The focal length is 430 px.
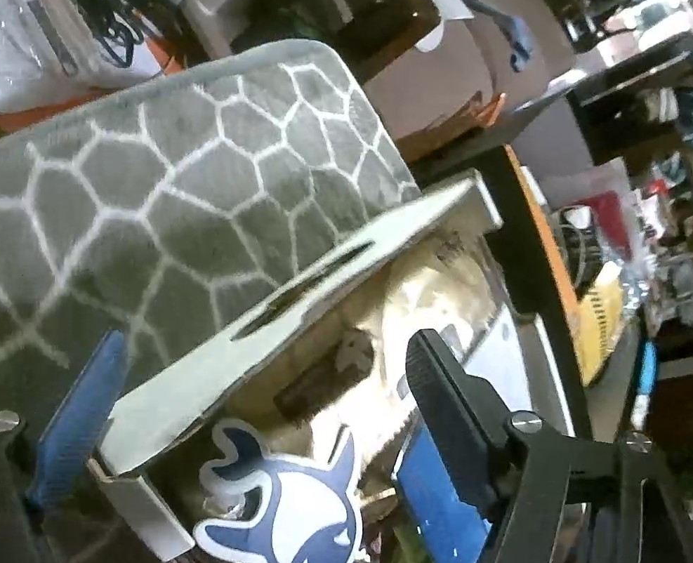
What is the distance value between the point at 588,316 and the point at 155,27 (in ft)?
1.656

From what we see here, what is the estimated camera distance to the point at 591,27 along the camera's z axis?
5.633 ft

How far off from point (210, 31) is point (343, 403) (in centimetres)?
40.0

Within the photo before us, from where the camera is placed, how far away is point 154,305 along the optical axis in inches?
5.56

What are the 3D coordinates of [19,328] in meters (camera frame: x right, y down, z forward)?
(-0.101, 0.019, 0.108)

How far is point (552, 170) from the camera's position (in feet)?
1.487

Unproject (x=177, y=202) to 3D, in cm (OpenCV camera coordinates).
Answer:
(-6.3, -2.9, 15.2)

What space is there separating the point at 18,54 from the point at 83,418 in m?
0.315

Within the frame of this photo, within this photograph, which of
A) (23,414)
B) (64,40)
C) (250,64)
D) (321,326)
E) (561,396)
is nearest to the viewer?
(23,414)

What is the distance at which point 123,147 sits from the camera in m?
0.138

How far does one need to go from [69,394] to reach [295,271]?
11.9cm

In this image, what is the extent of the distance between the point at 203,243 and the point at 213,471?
0.093 metres

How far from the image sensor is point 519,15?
3.841 feet

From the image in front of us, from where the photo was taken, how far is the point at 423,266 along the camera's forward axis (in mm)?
151

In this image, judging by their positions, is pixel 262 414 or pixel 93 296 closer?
pixel 262 414

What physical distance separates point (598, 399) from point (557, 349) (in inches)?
9.65

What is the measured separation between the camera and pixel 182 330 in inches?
5.78

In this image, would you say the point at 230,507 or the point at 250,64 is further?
the point at 250,64

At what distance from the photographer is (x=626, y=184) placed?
413mm

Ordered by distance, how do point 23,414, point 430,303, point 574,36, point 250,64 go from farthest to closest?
point 574,36
point 250,64
point 430,303
point 23,414

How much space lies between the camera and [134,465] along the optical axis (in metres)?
0.078

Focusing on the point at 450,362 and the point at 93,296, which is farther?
the point at 93,296

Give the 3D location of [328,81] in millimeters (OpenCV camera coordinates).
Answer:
(-7, -108, 218)
